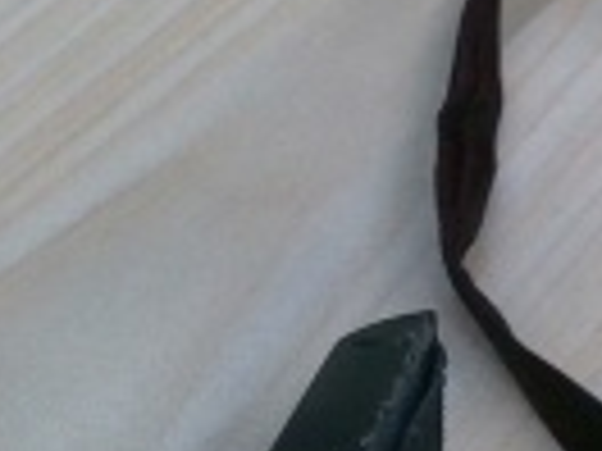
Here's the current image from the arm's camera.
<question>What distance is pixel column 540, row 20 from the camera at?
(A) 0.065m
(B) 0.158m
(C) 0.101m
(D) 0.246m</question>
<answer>B</answer>
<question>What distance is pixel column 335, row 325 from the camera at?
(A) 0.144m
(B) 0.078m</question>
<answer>A</answer>
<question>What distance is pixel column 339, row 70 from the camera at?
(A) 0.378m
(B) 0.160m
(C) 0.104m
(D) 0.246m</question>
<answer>B</answer>
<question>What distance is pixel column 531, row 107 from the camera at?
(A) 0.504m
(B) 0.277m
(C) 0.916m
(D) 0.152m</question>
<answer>D</answer>
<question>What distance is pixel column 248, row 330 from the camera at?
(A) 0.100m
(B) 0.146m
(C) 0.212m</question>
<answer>B</answer>
